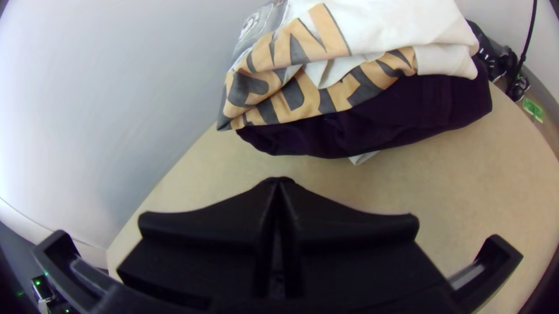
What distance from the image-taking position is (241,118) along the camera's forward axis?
0.678ft

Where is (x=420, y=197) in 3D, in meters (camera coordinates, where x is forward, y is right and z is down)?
(0.170, 0.153, 0.071)

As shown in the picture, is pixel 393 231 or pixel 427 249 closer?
pixel 393 231

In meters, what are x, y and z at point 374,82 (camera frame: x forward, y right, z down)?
(0.161, 0.085, -0.045)

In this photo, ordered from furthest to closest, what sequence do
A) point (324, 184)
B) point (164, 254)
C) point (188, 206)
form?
1. point (188, 206)
2. point (324, 184)
3. point (164, 254)

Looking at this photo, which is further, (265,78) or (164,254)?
(265,78)

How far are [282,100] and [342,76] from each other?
65 millimetres

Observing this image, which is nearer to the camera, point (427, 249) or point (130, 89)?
point (427, 249)

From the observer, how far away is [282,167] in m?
0.280

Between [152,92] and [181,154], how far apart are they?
0.742 ft

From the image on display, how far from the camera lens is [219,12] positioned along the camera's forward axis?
0.374 metres

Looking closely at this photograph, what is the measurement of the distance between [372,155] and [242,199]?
197mm

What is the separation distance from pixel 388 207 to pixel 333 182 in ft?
0.246

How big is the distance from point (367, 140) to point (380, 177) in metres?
0.056

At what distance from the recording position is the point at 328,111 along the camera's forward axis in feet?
0.636

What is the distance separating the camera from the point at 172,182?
403 mm

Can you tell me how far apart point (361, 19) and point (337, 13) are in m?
0.024

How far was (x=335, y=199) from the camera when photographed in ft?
0.729

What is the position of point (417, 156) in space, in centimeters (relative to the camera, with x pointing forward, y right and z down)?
(19.1, 15.9, 2.7)

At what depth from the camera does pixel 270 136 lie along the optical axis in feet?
0.830

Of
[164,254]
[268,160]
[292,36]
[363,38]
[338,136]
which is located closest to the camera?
[164,254]

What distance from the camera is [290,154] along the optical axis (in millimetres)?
266

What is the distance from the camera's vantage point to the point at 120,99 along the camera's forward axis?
0.376 metres
